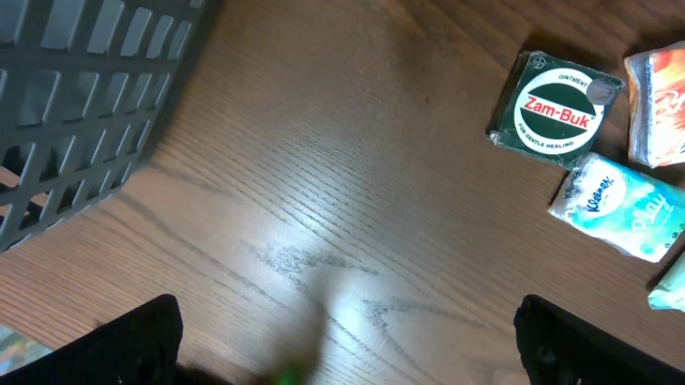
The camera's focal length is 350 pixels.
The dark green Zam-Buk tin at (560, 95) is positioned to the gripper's right.
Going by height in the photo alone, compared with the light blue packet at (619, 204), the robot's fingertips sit lower.
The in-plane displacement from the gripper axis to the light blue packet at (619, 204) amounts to 187 millimeters to the right and 37 millimeters down.
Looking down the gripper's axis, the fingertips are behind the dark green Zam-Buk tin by 161 millimeters.
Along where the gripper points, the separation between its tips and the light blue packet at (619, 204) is 136 millimeters.
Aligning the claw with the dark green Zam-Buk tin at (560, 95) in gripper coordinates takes 142 millimeters to the right and 30 millimeters up.
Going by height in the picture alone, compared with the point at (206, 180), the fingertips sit lower.
